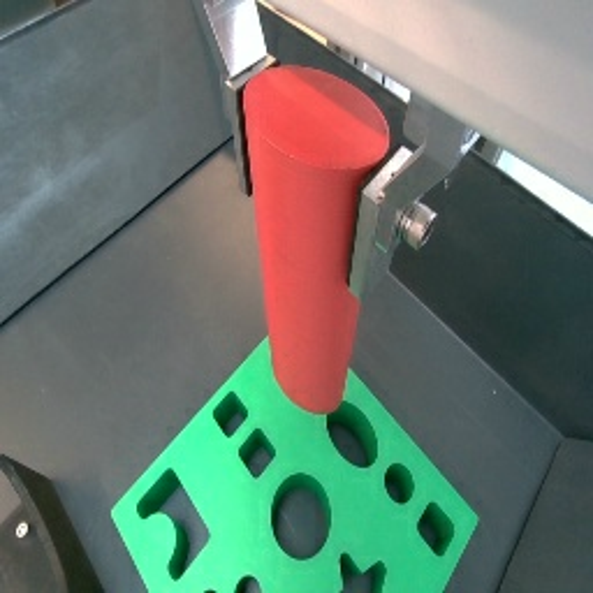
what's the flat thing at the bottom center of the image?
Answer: green board with shaped holes
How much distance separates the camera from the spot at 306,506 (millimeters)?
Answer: 354 mm
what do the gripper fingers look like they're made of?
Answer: metal
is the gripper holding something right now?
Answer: yes
